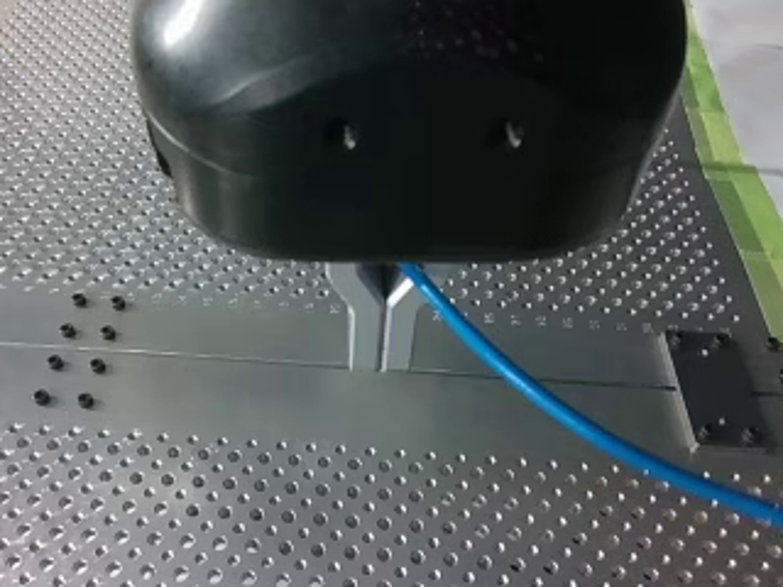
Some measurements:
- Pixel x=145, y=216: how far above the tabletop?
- 0in
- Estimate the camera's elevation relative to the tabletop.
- 17in
